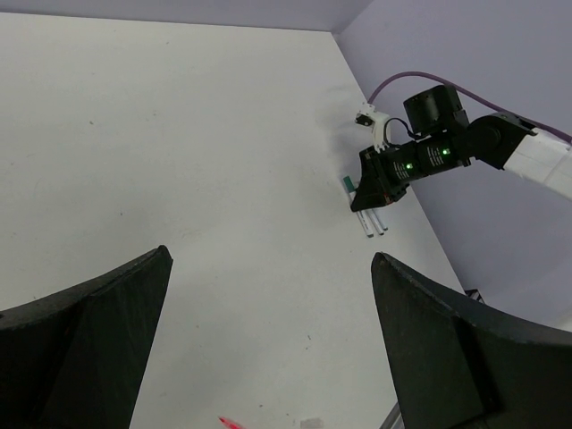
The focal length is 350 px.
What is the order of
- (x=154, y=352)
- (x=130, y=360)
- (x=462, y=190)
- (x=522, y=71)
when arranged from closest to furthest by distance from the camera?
(x=130, y=360)
(x=154, y=352)
(x=522, y=71)
(x=462, y=190)

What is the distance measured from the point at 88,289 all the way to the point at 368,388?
54.1 centimetres

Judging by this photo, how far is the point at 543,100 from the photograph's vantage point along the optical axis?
641 mm

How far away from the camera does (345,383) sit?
515 millimetres

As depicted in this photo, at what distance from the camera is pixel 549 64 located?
62.1 cm

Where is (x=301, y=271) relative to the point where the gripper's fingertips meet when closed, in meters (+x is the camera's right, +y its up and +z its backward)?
(0.032, -0.065, -0.385)

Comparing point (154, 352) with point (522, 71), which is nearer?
point (154, 352)

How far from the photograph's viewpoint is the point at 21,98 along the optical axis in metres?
0.376

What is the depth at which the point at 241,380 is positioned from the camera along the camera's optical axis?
0.422 metres

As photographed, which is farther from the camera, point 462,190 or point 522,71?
point 462,190

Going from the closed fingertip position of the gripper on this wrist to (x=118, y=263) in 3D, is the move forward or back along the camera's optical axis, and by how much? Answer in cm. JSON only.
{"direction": "forward", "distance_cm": 23.2}

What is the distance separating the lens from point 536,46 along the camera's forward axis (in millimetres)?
623

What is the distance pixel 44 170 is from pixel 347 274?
1.477 feet

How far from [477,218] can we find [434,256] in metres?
0.129

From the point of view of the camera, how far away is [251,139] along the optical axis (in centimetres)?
56.0

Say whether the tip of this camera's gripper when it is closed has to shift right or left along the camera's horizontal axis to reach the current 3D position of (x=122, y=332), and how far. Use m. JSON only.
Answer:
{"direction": "left", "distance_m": 0.044}

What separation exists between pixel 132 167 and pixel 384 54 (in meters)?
0.640

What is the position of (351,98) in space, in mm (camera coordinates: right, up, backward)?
(150, 265, -782)

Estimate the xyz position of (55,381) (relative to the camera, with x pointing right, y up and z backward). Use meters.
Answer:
(-0.050, -0.036, -0.076)

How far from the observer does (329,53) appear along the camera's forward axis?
0.789 meters

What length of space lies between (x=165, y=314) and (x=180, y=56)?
37.9 centimetres

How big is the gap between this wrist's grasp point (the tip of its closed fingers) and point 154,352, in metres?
0.292

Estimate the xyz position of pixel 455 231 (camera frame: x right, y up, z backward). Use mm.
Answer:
(404, -34, -825)

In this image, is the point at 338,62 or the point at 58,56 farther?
the point at 338,62

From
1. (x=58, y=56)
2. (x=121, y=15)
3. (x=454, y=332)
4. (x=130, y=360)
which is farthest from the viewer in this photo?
(x=121, y=15)

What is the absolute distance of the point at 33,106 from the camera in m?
0.380

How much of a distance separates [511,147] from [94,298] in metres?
0.496
